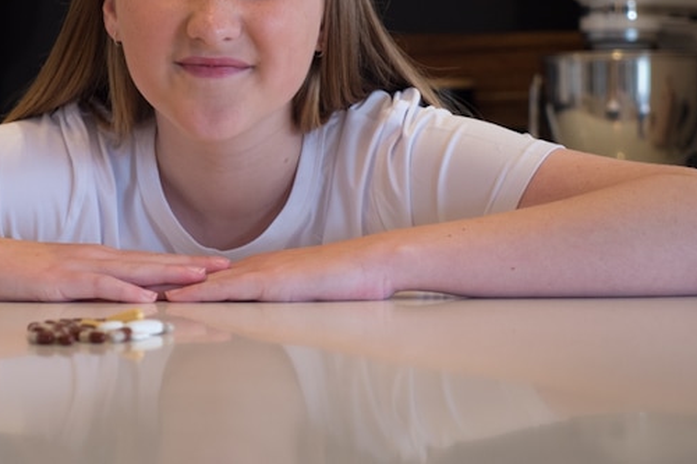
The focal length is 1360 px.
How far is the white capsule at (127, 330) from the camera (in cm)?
84.0
